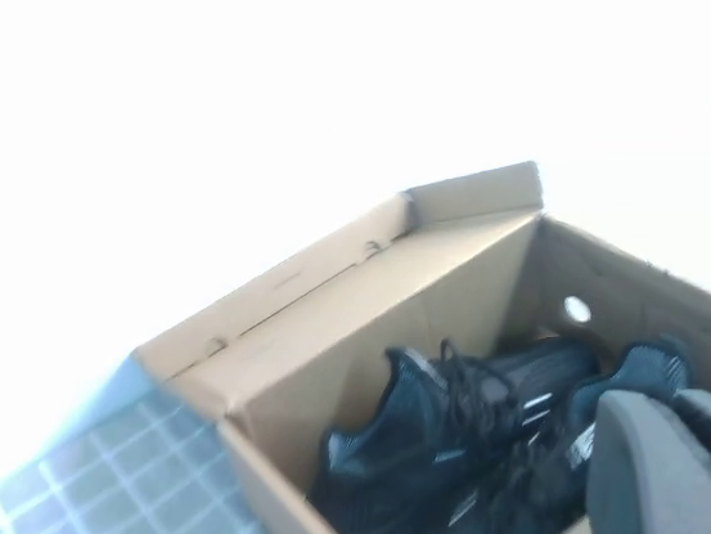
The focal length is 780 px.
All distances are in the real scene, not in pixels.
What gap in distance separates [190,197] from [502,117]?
37.2 centimetres

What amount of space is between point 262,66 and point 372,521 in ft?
1.209

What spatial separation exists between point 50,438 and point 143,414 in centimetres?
8.0

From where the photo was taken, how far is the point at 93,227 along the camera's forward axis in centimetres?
62.1

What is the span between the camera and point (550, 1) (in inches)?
32.29

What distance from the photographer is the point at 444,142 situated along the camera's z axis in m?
0.820

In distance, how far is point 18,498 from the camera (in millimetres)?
661

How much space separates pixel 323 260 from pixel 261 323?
0.292 feet

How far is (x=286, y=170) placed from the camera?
709 millimetres

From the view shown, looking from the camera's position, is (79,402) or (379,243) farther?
(379,243)

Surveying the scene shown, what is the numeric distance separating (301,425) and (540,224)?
0.254m

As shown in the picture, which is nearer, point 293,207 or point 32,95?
point 32,95

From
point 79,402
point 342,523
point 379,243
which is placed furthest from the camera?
point 379,243

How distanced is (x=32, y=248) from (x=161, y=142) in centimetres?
12.8

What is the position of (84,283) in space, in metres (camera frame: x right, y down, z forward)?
(-0.221, 0.014, 0.639)

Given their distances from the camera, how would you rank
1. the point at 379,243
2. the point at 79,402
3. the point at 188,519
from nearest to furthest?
the point at 188,519, the point at 79,402, the point at 379,243

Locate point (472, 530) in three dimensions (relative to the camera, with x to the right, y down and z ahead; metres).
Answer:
(0.075, 0.170, 0.500)

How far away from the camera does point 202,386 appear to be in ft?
1.946

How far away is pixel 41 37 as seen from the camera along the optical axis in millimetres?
537

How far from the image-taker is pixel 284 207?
729 millimetres

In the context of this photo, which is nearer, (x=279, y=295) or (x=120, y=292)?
(x=120, y=292)

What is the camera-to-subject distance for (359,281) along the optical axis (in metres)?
0.709

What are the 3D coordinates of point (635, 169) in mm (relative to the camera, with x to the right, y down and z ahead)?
(310, -108, 872)
